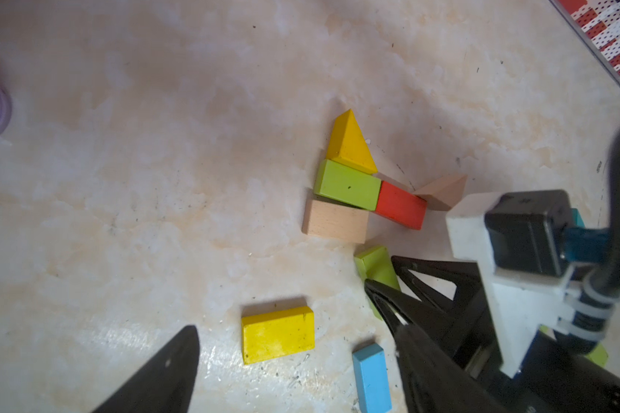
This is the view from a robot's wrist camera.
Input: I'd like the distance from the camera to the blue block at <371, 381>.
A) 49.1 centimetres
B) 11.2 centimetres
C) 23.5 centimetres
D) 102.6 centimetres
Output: C
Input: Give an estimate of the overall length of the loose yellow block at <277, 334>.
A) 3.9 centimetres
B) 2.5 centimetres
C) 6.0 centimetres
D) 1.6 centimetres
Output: C
